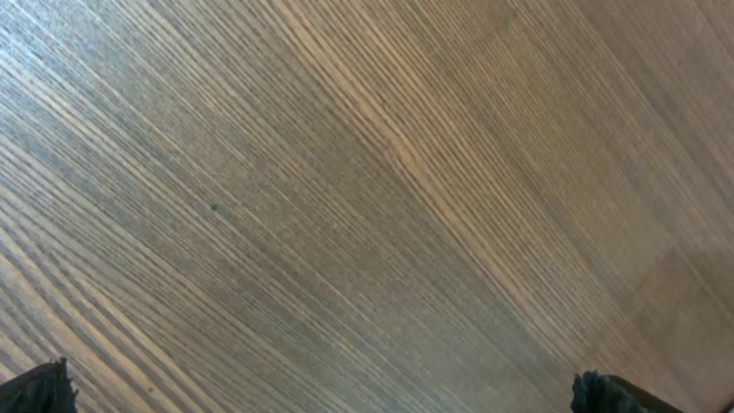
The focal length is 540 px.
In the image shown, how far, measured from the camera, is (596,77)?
287mm

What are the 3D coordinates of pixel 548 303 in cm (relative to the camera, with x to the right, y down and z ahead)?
(9.2, 5.0, 27.9)

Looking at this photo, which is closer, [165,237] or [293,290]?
[165,237]

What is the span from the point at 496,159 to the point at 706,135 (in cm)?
14.9

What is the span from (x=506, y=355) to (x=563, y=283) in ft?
0.16

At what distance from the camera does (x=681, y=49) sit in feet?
1.02

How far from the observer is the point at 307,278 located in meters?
0.23

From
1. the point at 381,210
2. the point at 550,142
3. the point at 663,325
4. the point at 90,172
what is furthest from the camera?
the point at 663,325

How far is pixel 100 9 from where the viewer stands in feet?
0.62

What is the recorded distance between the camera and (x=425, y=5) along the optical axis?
0.802 feet

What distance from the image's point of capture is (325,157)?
22.7cm

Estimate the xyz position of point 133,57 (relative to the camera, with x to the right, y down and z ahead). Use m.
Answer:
(-0.086, -0.055, 0.195)

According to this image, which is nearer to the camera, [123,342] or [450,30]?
[123,342]

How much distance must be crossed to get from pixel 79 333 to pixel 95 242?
0.111ft

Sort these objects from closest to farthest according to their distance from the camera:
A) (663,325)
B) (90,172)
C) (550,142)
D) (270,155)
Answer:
1. (90,172)
2. (270,155)
3. (550,142)
4. (663,325)

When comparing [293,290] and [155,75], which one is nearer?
[155,75]

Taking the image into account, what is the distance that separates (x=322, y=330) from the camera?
229 mm

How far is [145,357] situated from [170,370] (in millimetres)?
11

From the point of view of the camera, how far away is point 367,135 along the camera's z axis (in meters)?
0.23

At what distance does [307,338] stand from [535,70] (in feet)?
0.56

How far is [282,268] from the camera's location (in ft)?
0.72

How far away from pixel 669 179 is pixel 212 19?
0.853 ft

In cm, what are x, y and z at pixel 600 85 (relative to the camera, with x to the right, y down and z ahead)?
(12.1, -6.3, 28.8)
